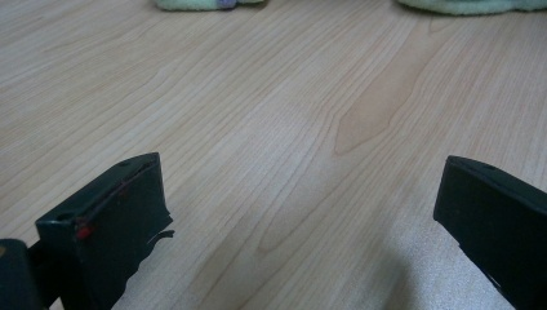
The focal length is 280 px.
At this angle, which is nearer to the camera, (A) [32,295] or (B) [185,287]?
(A) [32,295]

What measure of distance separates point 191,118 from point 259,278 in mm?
94

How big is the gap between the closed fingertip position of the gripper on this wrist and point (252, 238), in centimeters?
3.2

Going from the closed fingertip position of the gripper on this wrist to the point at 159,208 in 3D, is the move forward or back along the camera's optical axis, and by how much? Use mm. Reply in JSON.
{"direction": "back", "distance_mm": 26}

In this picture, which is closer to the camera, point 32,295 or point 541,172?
point 32,295

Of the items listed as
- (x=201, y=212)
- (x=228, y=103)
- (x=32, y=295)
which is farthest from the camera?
(x=228, y=103)

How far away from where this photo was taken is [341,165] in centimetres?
13.3

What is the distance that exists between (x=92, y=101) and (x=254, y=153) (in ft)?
0.367

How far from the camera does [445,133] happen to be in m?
0.141

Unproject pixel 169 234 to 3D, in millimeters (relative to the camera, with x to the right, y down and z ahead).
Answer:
(-43, 33, 116)

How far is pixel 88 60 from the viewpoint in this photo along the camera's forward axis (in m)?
0.199

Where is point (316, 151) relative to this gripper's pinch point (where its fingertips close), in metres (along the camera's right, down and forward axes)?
(0.012, -0.009, 0.025)

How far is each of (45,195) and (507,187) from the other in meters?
0.177

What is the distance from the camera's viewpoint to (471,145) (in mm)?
136

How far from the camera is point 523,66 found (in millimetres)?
168

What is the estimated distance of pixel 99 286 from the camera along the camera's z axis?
0.063 m

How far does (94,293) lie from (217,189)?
0.070 metres

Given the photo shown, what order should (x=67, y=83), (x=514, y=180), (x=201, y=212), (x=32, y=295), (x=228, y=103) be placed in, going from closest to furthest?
(x=32, y=295)
(x=514, y=180)
(x=201, y=212)
(x=228, y=103)
(x=67, y=83)

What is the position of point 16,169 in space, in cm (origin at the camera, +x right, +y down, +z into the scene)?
(-13.2, 0.7, 14.3)

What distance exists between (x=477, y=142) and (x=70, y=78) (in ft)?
0.811

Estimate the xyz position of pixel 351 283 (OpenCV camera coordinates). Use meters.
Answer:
(0.028, 0.047, 0.102)

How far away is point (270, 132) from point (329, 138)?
3.1 centimetres

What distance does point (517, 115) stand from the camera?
14.5cm

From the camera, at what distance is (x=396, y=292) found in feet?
0.326

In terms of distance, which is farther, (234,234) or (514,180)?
(234,234)

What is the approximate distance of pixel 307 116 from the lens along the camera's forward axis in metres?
0.153

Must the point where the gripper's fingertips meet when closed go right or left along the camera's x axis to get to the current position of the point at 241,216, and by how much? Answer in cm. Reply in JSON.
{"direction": "left", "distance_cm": 2.3}
